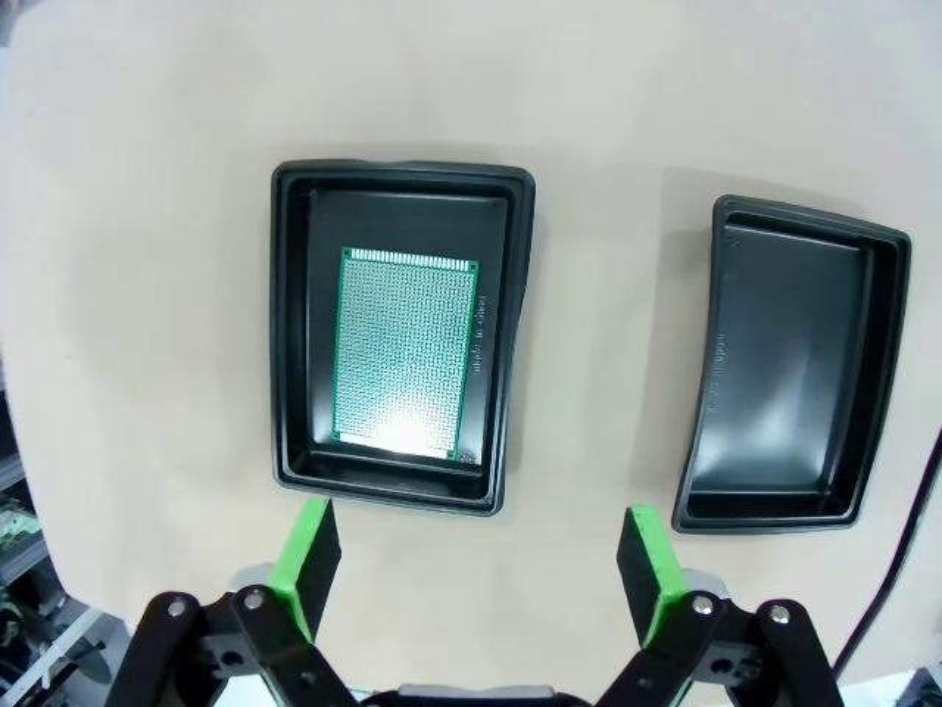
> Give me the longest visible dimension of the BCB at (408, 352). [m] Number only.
0.120
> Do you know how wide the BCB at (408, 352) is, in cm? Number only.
7.9
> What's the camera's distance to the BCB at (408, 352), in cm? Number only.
30.5
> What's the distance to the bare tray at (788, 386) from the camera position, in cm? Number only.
28.5
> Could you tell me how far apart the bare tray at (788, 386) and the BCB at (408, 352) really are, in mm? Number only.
234
